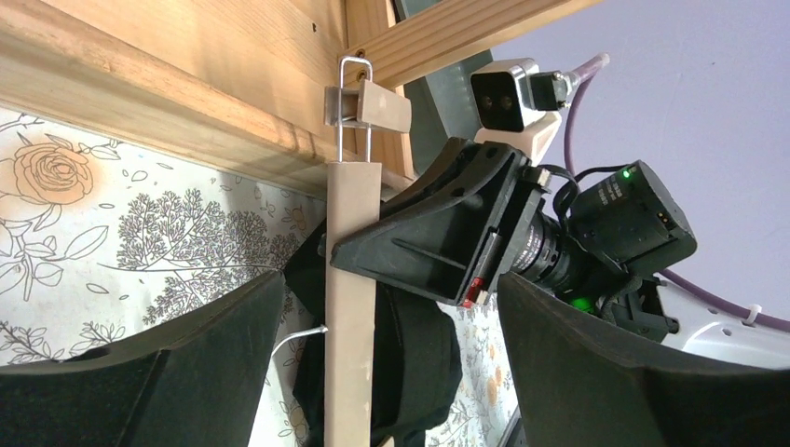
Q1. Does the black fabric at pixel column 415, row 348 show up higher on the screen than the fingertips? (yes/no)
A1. no

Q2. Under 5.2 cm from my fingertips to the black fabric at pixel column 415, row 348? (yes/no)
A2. no

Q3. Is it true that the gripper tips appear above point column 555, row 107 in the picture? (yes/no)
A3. no

